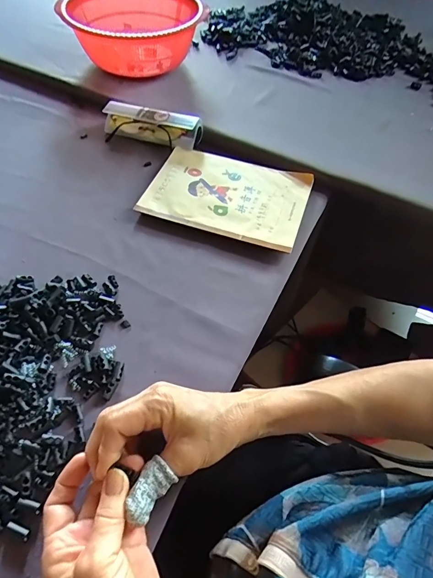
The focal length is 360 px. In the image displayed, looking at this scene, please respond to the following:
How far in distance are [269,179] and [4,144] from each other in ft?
1.377

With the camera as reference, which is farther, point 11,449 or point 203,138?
point 203,138

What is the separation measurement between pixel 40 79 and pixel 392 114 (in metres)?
0.634

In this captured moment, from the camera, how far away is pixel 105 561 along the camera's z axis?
0.730 feet

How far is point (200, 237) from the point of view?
46.0 cm

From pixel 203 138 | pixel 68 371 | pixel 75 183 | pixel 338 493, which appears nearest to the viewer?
pixel 338 493

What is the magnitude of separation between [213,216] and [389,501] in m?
0.349

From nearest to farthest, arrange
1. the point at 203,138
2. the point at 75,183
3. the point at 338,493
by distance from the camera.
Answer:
the point at 338,493 → the point at 75,183 → the point at 203,138

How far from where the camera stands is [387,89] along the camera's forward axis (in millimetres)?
636

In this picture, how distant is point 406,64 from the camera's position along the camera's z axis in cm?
75.0

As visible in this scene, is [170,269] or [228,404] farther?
[170,269]

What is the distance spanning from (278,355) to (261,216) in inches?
14.76

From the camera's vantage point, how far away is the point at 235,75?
692mm

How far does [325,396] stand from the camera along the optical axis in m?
0.308

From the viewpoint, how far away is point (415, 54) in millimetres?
750

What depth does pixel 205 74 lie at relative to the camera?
0.697 m

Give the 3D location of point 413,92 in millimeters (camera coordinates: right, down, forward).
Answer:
(365, -365, 676)

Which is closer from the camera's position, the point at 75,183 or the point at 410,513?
the point at 410,513

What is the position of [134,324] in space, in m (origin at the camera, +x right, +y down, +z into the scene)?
(-0.088, 0.038, 0.390)

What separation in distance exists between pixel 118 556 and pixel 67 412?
13.9cm

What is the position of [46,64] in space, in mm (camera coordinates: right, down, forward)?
(-324, -429, 696)

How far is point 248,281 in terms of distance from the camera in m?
0.430

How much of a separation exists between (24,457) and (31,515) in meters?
0.045
